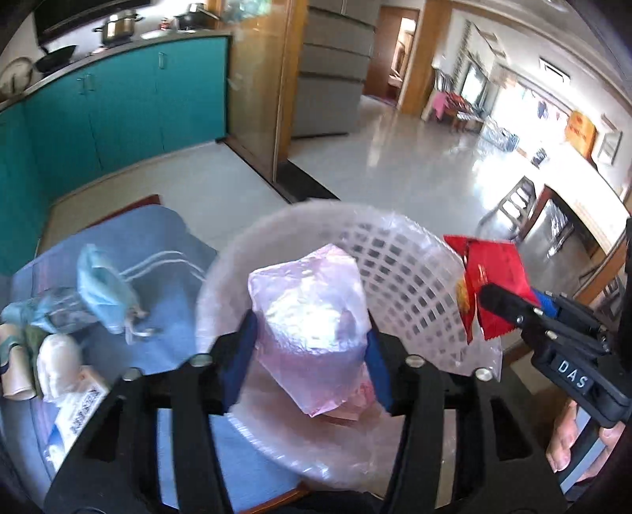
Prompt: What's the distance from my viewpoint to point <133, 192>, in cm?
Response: I'd estimate 101.0 cm.

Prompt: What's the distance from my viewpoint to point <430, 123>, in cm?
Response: I'd estimate 325.4 cm.

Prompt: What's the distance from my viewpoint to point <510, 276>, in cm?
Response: I'd estimate 12.3 cm.

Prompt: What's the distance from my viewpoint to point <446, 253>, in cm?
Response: I'd estimate 25.3 cm.

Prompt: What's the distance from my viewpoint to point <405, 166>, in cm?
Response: I'd estimate 164.7 cm.

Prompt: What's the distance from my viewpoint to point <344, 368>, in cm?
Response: I'd estimate 10.6 cm.

